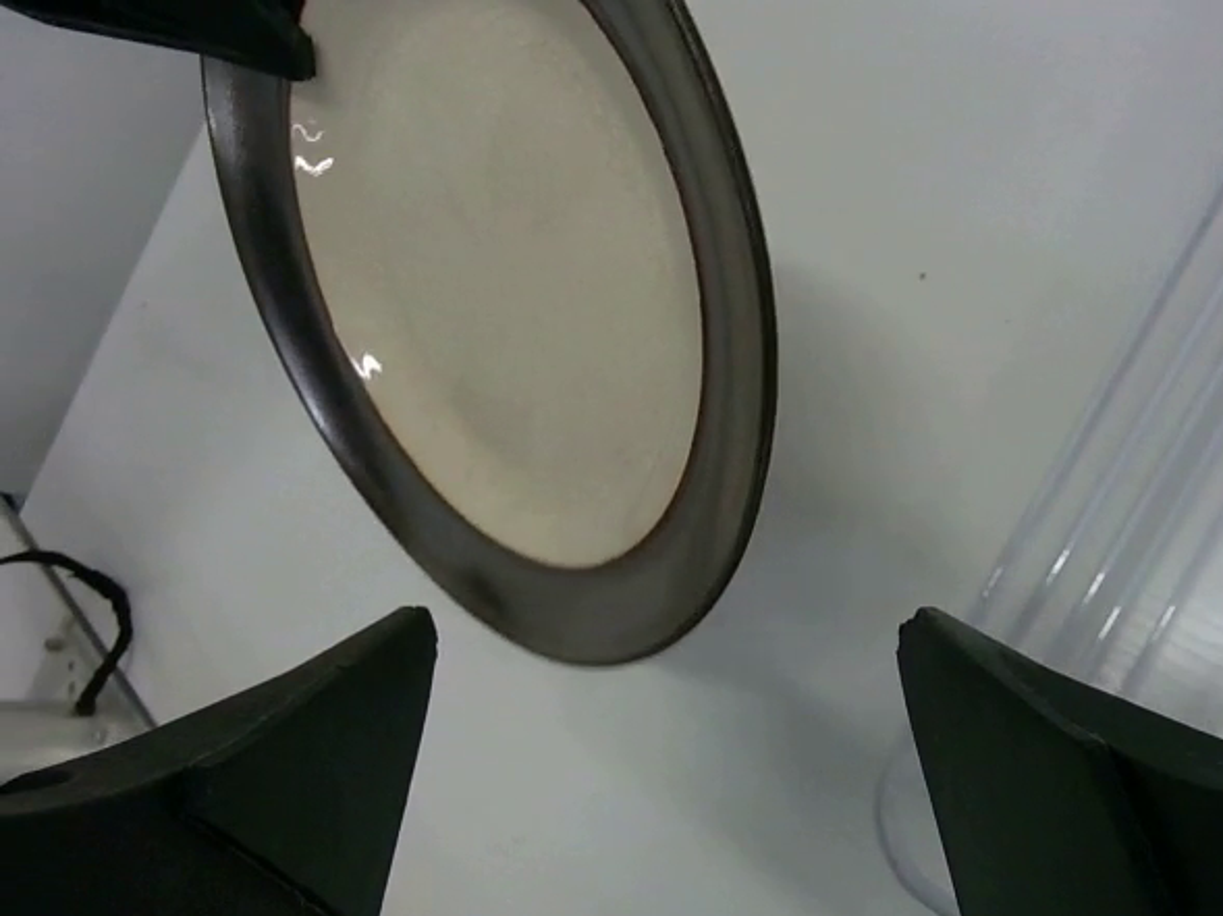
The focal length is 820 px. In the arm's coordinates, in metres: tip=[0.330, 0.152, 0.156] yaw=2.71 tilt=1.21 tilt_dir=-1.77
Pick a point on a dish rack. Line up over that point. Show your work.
Dish rack: pixel (1159, 572)
Going straight down, the gripper lands at: (916, 687)
Error right in the image: about 0.080 m
Error up in the image: about 0.031 m
Image right, in the arm's axes = (cos(yaw), sin(yaw)) = (cos(2.71), sin(2.71)) = (-0.908, 0.418)
Image up, in the arm's axes = (-sin(yaw), cos(yaw)) = (-0.418, -0.908)
Move = error right * image right + error up * image up = 0.080 * (-0.908, 0.418) + 0.031 * (-0.418, -0.908) = (-0.086, 0.005) m
New position = tip + move = (0.330, 0.152) + (-0.086, 0.005) = (0.244, 0.157) m
Length of the move = sqrt((-0.086)^2 + 0.005^2) = 0.086 m
Already lined up (within 0.02 m)? 0.086 >= 0.02, so no
